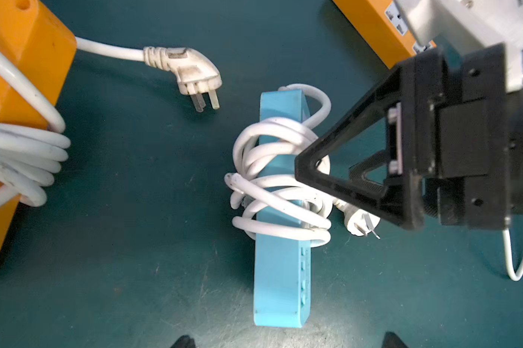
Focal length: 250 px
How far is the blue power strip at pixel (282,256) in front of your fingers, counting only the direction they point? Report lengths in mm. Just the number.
58
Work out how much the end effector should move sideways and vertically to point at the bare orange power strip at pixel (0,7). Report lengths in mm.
left: 138, up: 109
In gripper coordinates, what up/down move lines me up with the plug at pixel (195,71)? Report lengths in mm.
up: 80
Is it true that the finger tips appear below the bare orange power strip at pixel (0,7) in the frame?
yes
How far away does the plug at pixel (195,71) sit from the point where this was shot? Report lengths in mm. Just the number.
188
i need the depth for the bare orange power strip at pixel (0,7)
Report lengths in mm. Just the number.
122
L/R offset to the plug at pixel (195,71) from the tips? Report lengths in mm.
left: 68
